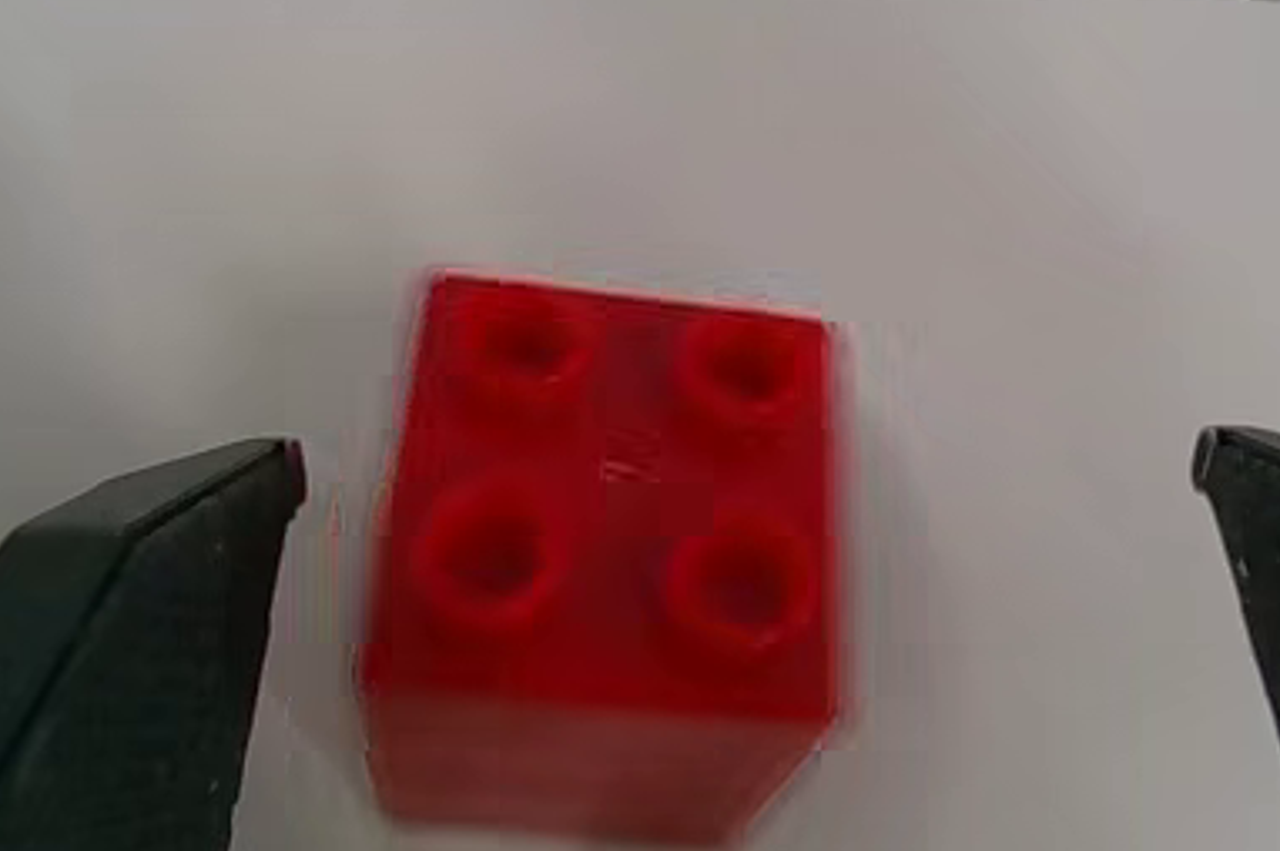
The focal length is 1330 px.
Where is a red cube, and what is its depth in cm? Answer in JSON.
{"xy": [618, 551], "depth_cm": 9.1}
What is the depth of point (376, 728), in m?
0.093
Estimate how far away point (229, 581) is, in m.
0.085
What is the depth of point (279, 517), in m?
0.092
